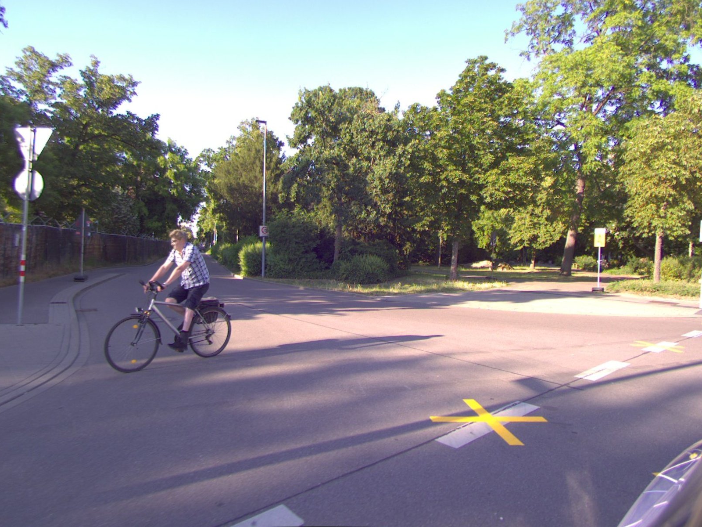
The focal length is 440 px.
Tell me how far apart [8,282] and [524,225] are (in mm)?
42487

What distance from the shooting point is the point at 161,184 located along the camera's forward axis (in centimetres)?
5499

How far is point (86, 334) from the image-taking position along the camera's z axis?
767 centimetres

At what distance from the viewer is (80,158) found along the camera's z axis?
25224mm

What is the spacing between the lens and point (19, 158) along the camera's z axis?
52.2ft

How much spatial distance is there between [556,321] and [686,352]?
135 inches

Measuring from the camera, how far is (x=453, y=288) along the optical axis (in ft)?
67.3

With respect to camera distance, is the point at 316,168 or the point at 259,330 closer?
the point at 259,330

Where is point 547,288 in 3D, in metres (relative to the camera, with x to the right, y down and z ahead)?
(9.02, 1.11, 20.77)

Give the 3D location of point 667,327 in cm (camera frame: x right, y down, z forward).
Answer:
(713, 139, 1038)

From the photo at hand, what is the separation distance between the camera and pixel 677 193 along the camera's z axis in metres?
23.7

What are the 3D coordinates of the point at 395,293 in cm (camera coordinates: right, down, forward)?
(178, 114, 1776)

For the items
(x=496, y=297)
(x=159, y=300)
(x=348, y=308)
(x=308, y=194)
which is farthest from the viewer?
(x=308, y=194)

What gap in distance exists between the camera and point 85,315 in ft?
32.2

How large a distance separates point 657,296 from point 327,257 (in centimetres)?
1513

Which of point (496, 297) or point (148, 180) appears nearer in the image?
point (496, 297)

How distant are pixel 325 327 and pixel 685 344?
21.0 feet

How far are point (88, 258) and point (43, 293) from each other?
15.7 m

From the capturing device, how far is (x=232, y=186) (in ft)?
117

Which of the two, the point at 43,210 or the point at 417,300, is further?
the point at 43,210

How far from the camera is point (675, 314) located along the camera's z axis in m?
13.5

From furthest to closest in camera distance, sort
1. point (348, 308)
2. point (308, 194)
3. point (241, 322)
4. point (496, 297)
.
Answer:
point (308, 194)
point (496, 297)
point (348, 308)
point (241, 322)

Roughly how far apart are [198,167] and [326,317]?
6647cm
